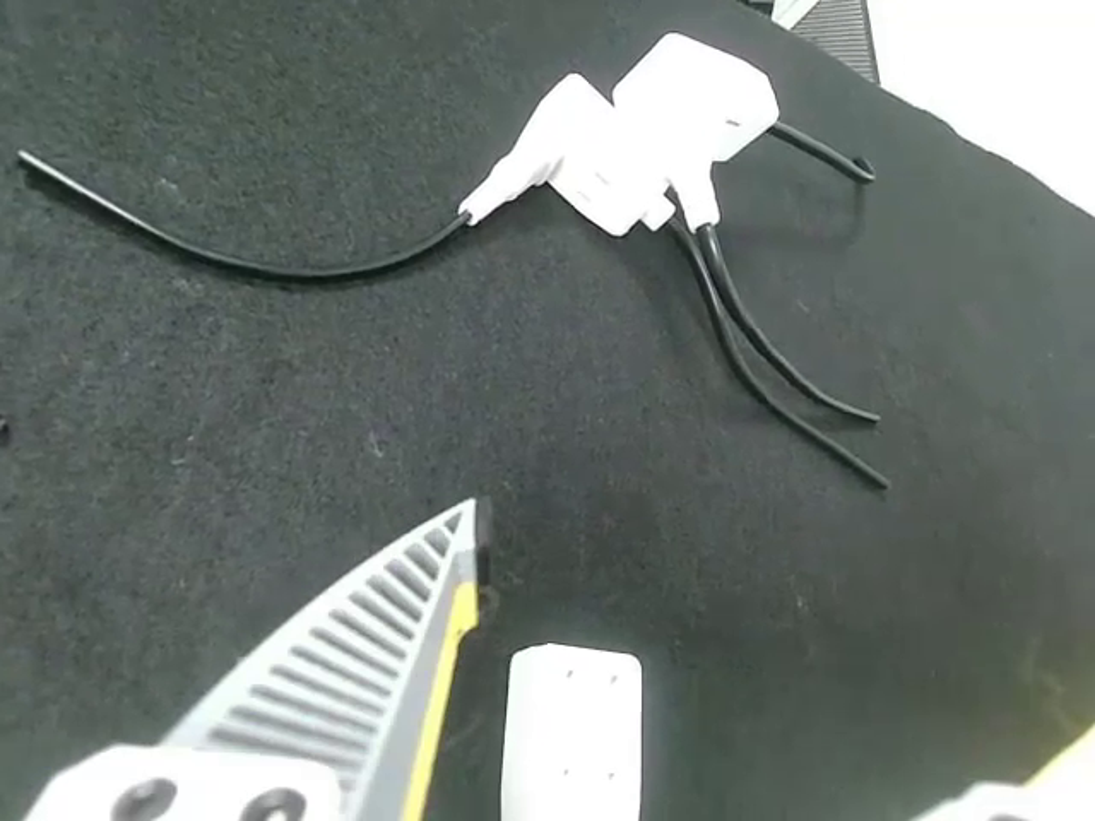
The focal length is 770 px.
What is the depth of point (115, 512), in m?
0.176
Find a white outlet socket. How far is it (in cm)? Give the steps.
Pixel: (574, 741)
Opposite edges: (505, 732), (640, 732)
Size in pixels = 640 - 505 = 135 px
Actual size: about 3.3 cm
Distance from the camera = focal length * actual size / size in pixels = 770 * 3.3 / 135 = 18.8 cm
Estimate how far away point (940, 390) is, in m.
0.325
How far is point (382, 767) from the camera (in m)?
0.082
